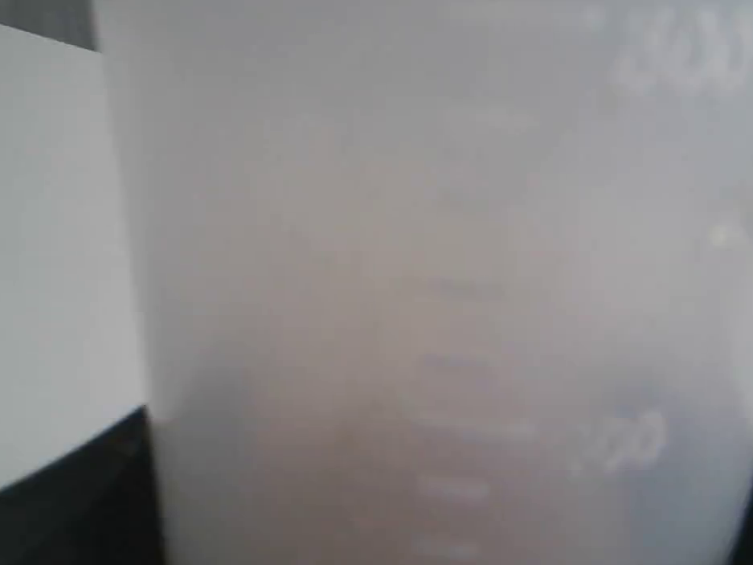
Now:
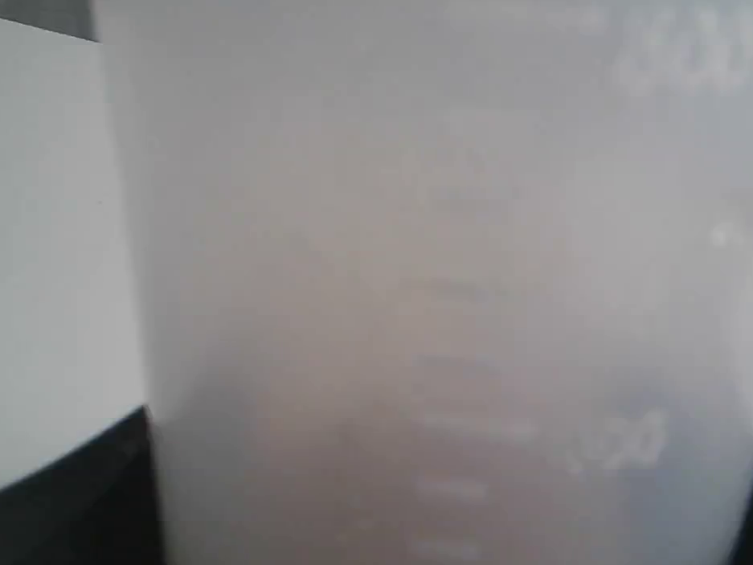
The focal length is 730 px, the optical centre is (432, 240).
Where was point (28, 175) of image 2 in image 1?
[36, 191]
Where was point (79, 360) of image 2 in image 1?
[89, 376]
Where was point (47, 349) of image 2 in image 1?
[58, 364]
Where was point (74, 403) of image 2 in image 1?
[84, 418]
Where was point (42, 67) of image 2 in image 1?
[47, 82]
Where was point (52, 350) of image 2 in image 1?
[63, 366]
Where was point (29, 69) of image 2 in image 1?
[35, 83]
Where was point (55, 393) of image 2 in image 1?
[66, 408]
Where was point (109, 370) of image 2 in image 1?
[117, 387]
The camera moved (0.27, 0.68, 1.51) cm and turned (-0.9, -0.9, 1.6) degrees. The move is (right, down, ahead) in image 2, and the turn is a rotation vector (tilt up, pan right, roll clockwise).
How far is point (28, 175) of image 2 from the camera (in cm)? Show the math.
Same point in image 1: (36, 191)
Lens distortion: small
Without the rotation = (36, 191) rotated by (0.9, 0.9, -1.6) degrees = (49, 191)
Shift in x = 49 − 28 = 21 px
Pixels from centre = 49 − 432 = -383 px
Depth = (focal length × move right − pixels from centre × move ahead) ÷ shift = (730 × 0.27 − (-383) × 1.51) ÷ 21 = (197.1 − (-578.33)) ÷ 21 = 775.43 ÷ 21 = 36.9 cm
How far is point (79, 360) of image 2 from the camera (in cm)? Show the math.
Same point in image 1: (89, 376)
Lens distortion: small
Without the rotation = (89, 376) rotated by (0.9, 0.9, -1.6) degrees = (108, 372)
Shift in x = 108 − 79 = 29 px
Pixels from centre = 108 − 432 = -324 px
Depth = (focal length × move right − pixels from centre × move ahead) ÷ shift = (730 × 0.27 − (-324) × 1.51) ÷ 29 = (197.1 − (-489.24)) ÷ 29 = 686.34 ÷ 29 = 23.7 cm
